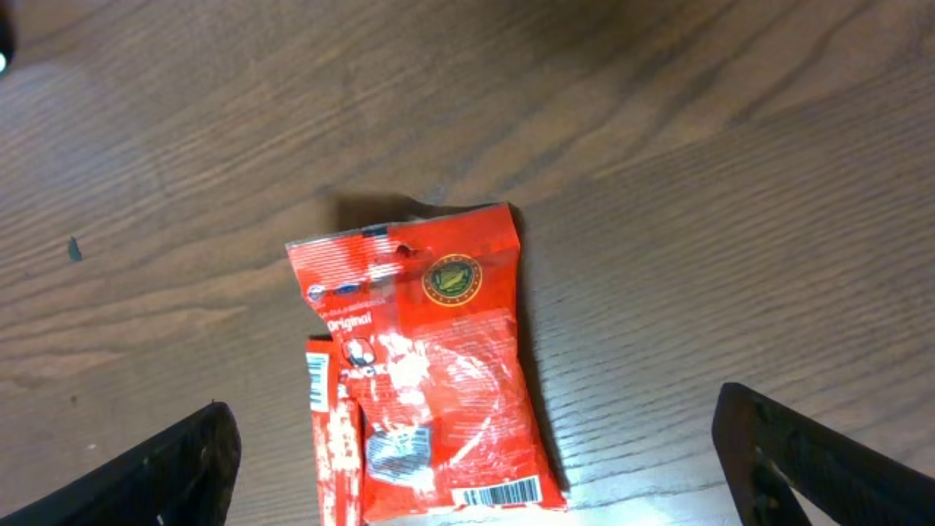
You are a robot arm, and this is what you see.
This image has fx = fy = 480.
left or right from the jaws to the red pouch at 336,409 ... Left.
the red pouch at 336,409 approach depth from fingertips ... 14 cm.
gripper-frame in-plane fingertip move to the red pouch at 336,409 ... 7 cm to the left and 12 cm down.
